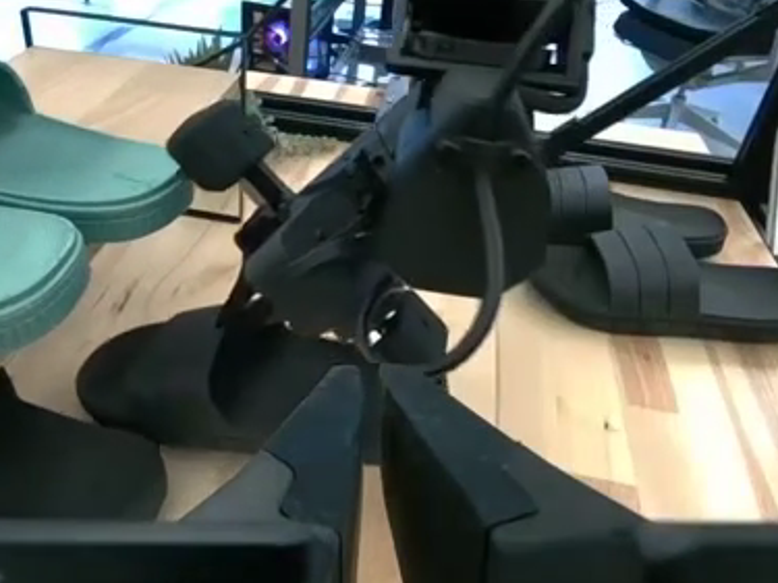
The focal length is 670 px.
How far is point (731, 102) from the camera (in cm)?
283.3
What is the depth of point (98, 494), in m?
0.37
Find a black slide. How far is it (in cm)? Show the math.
Pixel: (625, 283)
Edges: (674, 335), (681, 240)
Size in pixels = sqrt((681 - 674)**2 + (335 - 240)**2) = 95 px
Actual size ~ 7.9 cm
Distance = focal length * actual size / size in pixels = 670 * 7.9 / 95 = 55.7 cm
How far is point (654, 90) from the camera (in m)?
0.72
